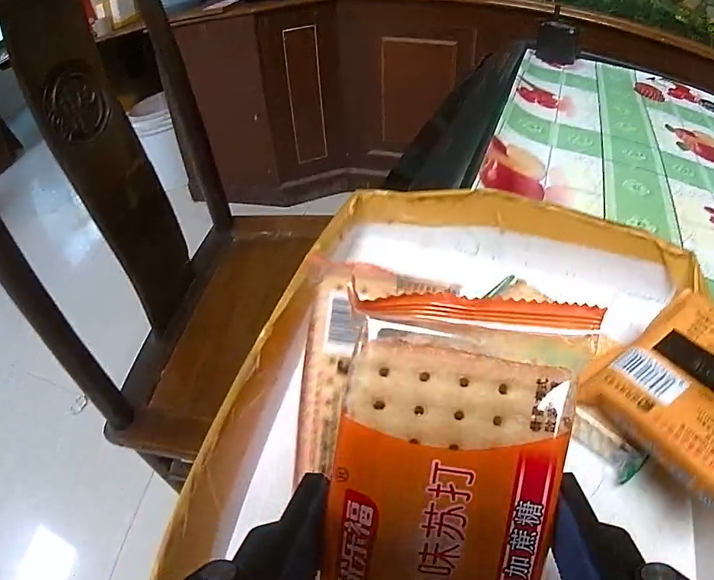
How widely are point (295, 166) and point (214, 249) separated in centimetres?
90.6

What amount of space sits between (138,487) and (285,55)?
1225 millimetres

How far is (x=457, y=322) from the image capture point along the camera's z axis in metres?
0.11

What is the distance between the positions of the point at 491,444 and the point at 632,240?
166 millimetres

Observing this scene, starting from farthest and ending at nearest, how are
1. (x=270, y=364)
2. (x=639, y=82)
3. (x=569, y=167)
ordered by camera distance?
1. (x=639, y=82)
2. (x=569, y=167)
3. (x=270, y=364)

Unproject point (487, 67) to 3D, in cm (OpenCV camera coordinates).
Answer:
(14.9, -28.5, 52.6)

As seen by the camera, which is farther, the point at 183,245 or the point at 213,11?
the point at 213,11

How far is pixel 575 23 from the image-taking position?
40.54 inches

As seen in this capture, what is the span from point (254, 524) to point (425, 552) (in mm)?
83

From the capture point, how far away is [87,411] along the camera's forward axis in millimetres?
1109

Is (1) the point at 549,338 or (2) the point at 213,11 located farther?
(2) the point at 213,11

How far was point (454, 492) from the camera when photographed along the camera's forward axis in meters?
0.10

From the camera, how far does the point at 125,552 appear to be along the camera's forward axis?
0.82 metres

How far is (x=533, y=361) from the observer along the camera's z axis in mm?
104

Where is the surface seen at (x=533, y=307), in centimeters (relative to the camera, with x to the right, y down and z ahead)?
(4.3, 0.4, 10.8)

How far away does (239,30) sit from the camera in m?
1.20

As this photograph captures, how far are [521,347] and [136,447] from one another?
52.7 cm

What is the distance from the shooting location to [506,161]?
1.109ft

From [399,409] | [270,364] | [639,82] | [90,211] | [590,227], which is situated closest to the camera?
[399,409]

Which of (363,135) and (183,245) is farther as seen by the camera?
(363,135)

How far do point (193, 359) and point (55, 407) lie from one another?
0.91 metres

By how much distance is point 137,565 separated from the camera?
80.3 centimetres

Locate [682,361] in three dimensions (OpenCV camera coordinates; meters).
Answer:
(0.117, 0.022, 0.138)
